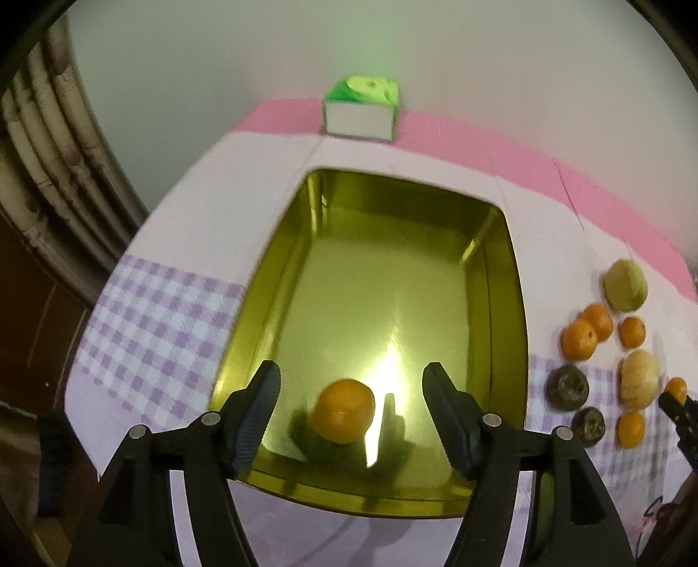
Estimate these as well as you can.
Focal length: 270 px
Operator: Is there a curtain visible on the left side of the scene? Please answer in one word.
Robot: Yes
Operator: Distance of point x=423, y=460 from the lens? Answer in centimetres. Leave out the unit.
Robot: 15.3
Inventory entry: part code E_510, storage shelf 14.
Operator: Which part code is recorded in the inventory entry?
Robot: The recorded part code is E_510.
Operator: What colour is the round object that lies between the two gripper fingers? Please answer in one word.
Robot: Orange
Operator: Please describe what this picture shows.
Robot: A robotic gripper is positioned over a table bearing a shiny, gold-coloured rectangular container with a round orange item inside, while a small green and white box and several fruit-like objects lie around it.
